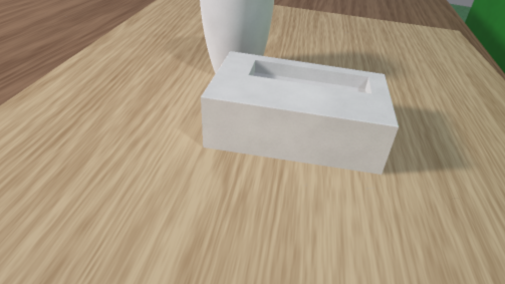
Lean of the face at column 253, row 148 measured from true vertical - 0°
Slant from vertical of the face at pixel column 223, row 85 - 90°
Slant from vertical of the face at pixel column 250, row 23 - 4°
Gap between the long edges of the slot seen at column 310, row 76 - 2.8 centimeters
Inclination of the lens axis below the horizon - 35°
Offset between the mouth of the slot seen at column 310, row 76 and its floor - 1.0 centimeters
